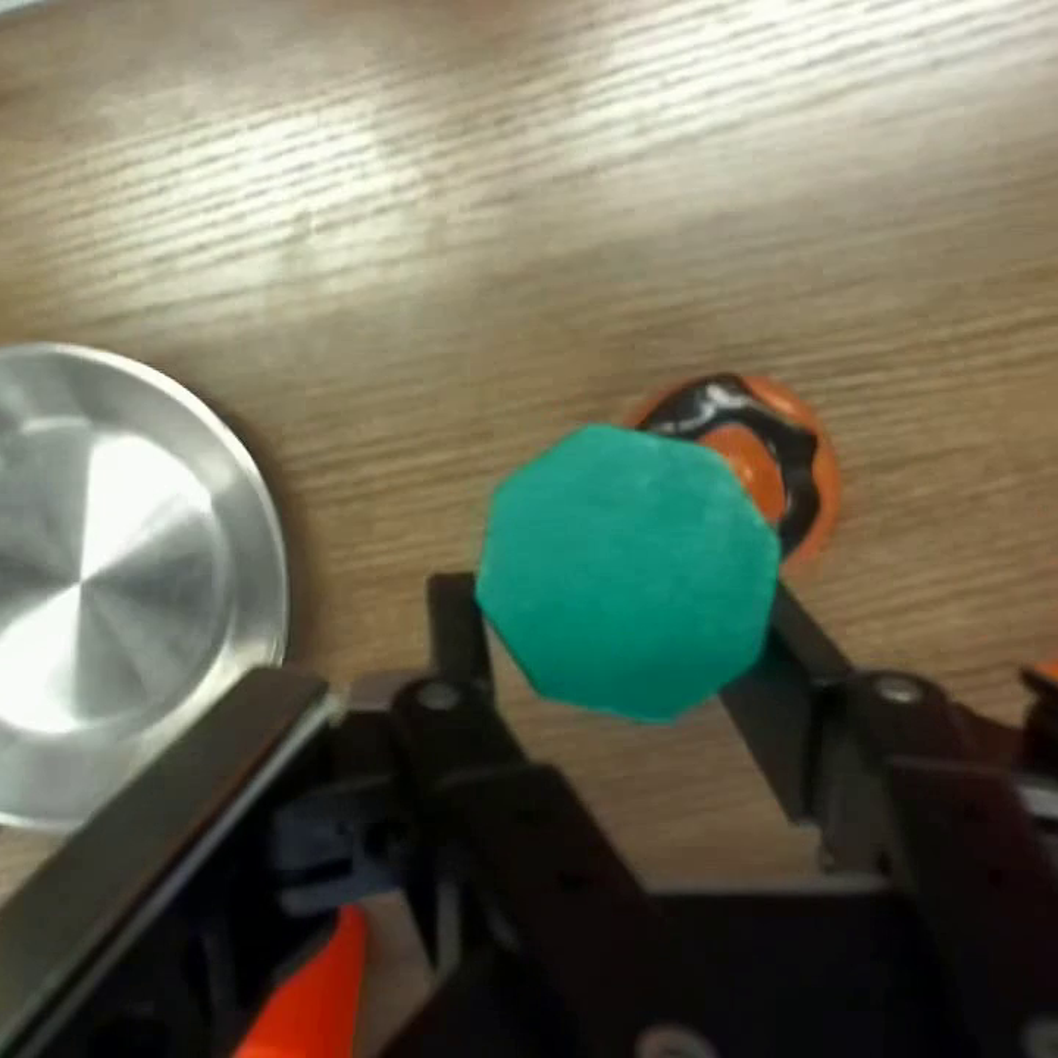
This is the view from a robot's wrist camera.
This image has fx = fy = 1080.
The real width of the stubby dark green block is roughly 39 mm.
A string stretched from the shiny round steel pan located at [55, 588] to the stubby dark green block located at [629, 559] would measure 225 mm.
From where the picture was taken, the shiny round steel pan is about 323 mm away.
